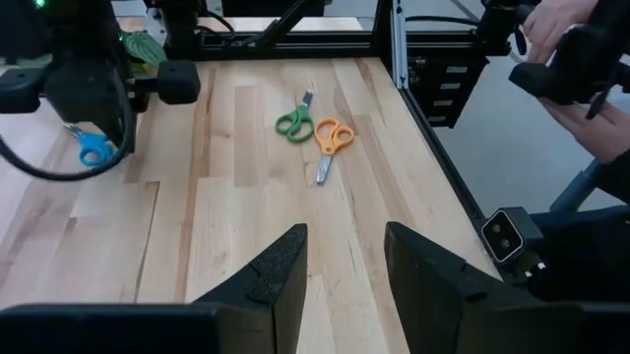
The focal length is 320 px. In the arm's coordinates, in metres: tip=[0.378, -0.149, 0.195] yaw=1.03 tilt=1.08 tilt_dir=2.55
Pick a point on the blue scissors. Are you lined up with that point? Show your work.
Blue scissors: pixel (94, 148)
Where the gripper would land if it went straight down: below the image
Error right in the image ≈ -0.282 m
Error up in the image ≈ 0.240 m
Image right, in the arm's axes = (cos(yaw), sin(yaw)) = (cos(1.03), sin(1.03)) = (0.515, 0.857)
Image up, in the arm's axes = (-sin(yaw), cos(yaw)) = (-0.857, 0.515)
Move = error right * image right + error up * image up = -0.282 * (0.515, 0.857) + 0.240 * (-0.857, 0.515) = (-0.351, -0.118) m
New position = tip + move = (0.378, -0.149) + (-0.351, -0.118) = (0.027, -0.267) m
Length of the move = sqrt((-0.351)^2 + (-0.118)^2) = 0.370 m
Lined up (within 0.02 m)? 0.370 >= 0.02, so no
